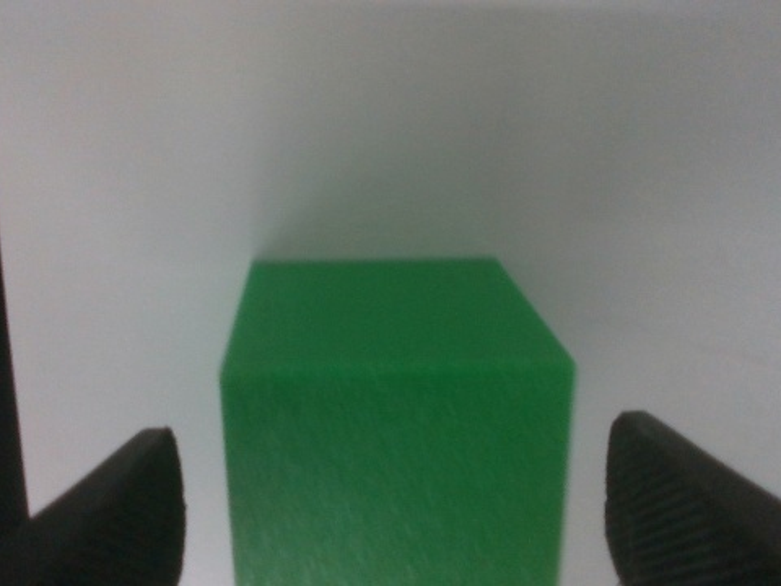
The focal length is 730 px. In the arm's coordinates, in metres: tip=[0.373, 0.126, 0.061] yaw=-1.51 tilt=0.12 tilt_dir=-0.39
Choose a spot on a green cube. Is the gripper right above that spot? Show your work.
Green cube: pixel (397, 368)
Where the gripper would land: (408, 473)
Offset right in the image ≈ -0.003 m
Offset up in the image ≈ 0.024 m
Image right, in the arm's axes = (cos(yaw), sin(yaw)) = (cos(-1.51), sin(-1.51)) = (0.061, -0.998)
Image up, in the arm's axes = (-sin(yaw), cos(yaw)) = (0.998, 0.061)
Move = offset right * image right + offset up * image up = -0.003 * (0.061, -0.998) + 0.024 * (0.998, 0.061) = (0.024, 0.004) m
New position = tip + move = (0.373, 0.126) + (0.024, 0.004) = (0.397, 0.130) m
Length of the move = sqrt(0.024^2 + 0.004^2) = 0.024 m
Lined up (within 0.02 m)? 0.024 >= 0.02, so no
